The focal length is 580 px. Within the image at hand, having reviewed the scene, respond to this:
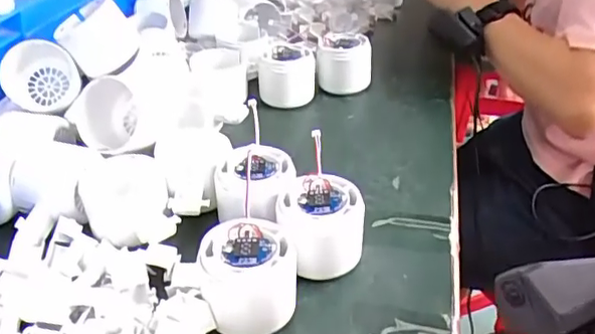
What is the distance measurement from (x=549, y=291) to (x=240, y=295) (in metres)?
0.166

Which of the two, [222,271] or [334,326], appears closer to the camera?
[222,271]

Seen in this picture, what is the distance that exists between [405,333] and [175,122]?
0.861 feet

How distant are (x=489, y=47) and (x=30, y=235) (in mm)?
530

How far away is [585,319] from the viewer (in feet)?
0.759

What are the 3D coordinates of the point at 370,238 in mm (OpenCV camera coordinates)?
(55, 54, 438)

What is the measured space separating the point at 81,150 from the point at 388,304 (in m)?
0.255

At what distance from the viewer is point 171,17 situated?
69.2 centimetres

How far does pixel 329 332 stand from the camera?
1.180 ft

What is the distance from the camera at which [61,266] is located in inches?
15.19

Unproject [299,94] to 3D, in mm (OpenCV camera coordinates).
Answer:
(2, -78, 622)

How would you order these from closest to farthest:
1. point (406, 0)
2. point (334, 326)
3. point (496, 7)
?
point (334, 326) → point (496, 7) → point (406, 0)

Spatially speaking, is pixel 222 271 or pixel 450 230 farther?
pixel 450 230

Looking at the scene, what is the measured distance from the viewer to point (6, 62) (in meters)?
0.481

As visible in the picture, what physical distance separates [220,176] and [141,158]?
0.068 m

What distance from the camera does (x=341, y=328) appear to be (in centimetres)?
36.4

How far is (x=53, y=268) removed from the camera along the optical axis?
0.384 meters

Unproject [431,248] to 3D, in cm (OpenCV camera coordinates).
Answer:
(9.8, 6.0, 42.8)

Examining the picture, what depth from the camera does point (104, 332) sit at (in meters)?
0.332

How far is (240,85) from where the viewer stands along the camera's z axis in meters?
0.613

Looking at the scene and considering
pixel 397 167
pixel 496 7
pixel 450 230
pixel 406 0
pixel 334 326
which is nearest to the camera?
pixel 334 326

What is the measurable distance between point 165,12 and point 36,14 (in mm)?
203
